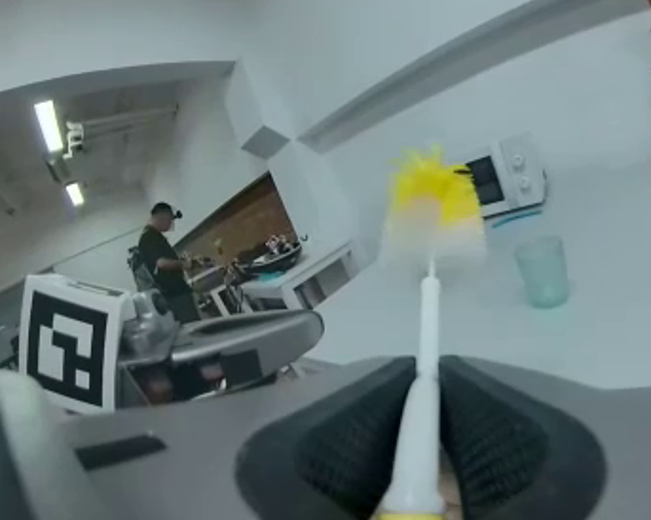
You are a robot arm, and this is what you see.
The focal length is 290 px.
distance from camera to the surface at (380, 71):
119.9 cm
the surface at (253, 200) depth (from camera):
290.7 cm
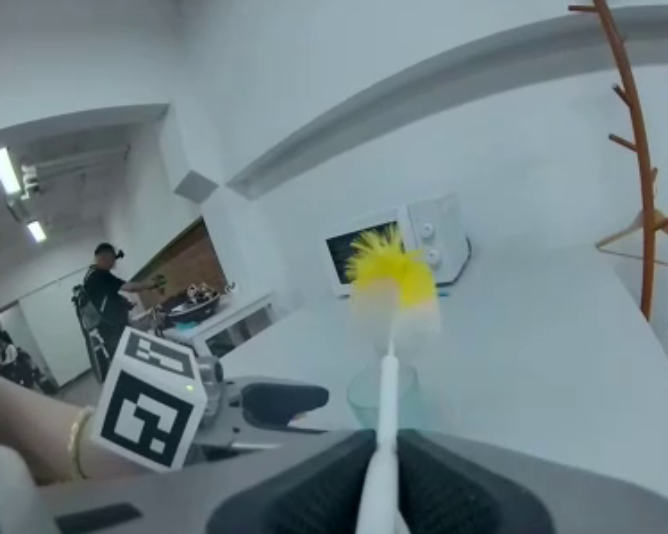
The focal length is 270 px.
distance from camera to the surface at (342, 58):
97.5 cm
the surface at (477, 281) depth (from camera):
67.4 cm
